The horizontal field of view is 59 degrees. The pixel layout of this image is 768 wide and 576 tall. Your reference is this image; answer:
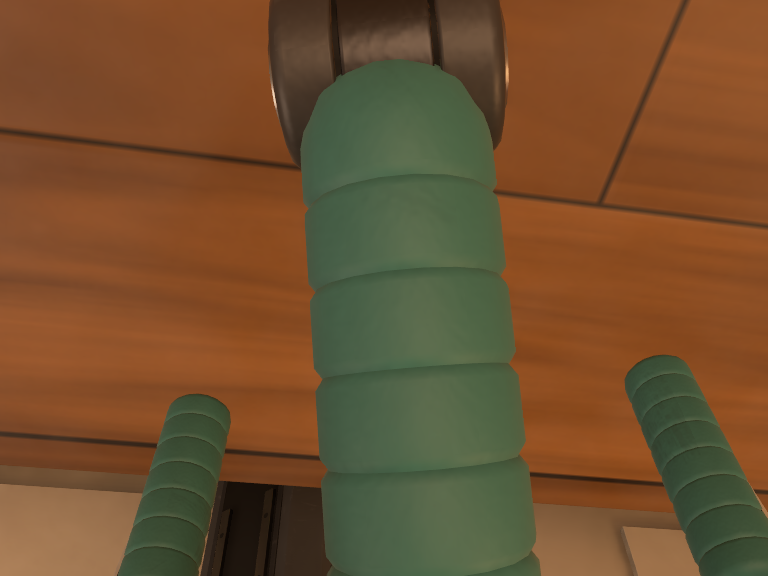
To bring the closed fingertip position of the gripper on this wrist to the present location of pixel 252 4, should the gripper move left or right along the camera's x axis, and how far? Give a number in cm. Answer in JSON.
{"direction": "left", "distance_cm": 3.4}

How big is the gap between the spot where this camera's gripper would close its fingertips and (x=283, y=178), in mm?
60

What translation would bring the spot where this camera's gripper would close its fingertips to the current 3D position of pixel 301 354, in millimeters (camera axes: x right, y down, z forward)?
(-32, 21, 83)

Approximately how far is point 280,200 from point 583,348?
0.107m

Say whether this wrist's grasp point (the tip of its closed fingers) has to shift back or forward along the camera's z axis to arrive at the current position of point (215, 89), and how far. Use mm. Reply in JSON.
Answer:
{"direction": "forward", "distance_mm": 27}

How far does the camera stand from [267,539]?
612 mm

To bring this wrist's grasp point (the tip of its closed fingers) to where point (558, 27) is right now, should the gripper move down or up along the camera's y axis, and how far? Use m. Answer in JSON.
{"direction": "up", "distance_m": 0.058}

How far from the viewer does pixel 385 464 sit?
0.131 feet

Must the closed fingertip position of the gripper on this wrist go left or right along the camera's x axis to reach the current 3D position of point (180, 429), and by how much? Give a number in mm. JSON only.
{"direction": "left", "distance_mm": 48}

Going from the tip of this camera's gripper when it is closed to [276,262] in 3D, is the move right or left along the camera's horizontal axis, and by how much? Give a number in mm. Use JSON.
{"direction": "left", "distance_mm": 36}

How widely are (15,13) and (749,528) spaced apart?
0.175 m

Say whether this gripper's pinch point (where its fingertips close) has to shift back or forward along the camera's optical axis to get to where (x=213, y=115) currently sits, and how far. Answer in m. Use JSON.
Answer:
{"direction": "forward", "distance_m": 0.031}

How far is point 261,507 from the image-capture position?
652 millimetres

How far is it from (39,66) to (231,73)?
4.3 centimetres

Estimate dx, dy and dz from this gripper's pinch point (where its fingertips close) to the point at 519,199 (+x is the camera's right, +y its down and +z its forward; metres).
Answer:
(0.030, -0.024, 0.048)

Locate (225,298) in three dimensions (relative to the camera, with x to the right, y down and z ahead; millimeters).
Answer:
(-46, 3, 200)

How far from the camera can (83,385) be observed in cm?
22.3

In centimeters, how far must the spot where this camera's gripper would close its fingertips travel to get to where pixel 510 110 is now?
5.9

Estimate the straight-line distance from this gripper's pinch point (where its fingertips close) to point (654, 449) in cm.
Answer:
5.6

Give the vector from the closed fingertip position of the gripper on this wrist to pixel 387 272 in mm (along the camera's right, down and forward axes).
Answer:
(-6, -1, -91)
